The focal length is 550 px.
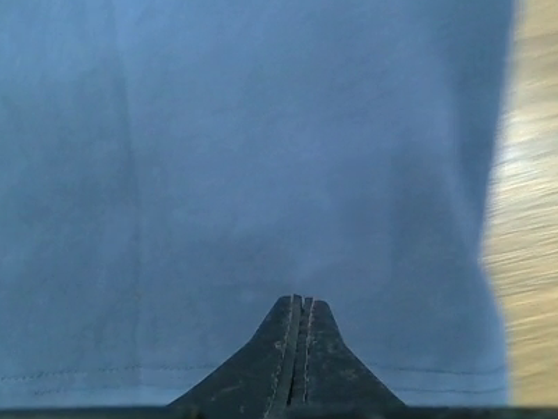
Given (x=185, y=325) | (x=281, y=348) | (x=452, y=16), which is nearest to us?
(x=281, y=348)

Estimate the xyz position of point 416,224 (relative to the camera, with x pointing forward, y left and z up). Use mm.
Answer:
(161, -41, -5)

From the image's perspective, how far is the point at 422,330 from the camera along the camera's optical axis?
0.171m

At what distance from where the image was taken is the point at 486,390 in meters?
0.178

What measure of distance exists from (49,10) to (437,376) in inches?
6.14

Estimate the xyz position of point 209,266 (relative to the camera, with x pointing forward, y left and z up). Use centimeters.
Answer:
(16.5, 2.1, -1.7)

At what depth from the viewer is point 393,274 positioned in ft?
0.543

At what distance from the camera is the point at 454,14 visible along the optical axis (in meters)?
0.143

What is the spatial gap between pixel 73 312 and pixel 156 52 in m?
0.082

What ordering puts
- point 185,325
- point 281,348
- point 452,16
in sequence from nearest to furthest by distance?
point 281,348
point 452,16
point 185,325

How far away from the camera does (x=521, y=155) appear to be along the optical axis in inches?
6.09

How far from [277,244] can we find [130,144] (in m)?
0.050

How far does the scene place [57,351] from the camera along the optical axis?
175 millimetres

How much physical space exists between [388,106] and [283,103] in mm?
29

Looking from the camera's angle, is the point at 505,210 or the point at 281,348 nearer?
the point at 281,348

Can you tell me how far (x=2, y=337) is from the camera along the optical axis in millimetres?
174

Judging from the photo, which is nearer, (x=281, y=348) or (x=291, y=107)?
(x=281, y=348)

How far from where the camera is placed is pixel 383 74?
148mm

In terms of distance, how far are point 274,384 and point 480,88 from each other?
4.14 inches

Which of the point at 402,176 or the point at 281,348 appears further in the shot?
the point at 402,176

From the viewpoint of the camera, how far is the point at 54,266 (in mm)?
167

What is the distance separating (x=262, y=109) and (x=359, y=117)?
27mm

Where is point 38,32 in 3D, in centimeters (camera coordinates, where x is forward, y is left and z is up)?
(14.6, 6.0, 4.4)
